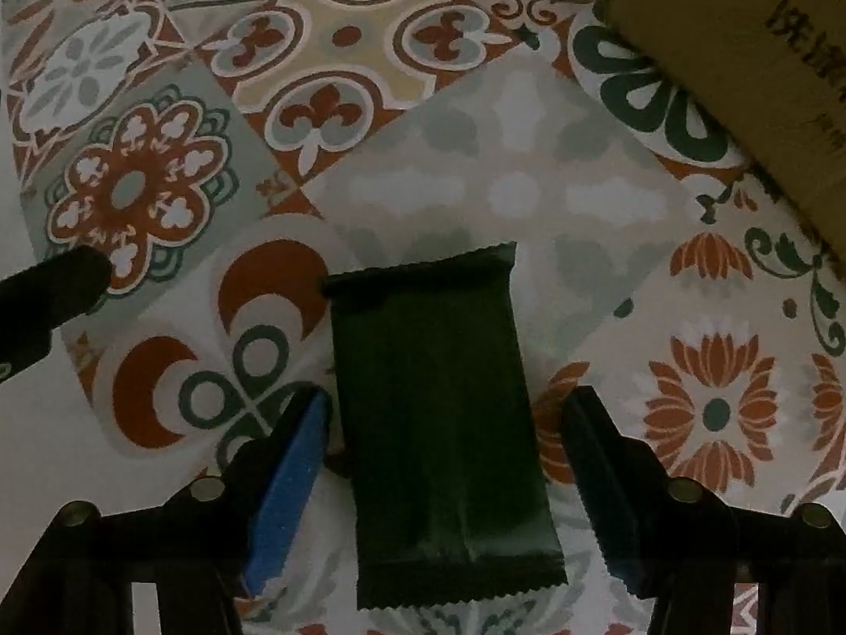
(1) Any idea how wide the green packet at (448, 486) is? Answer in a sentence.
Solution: To fit around the green packet at (448, 486), the fingers should spread 4.6 cm.
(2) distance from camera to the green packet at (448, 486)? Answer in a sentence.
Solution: The z-distance from the camera to the green packet at (448, 486) is 10.7 cm.
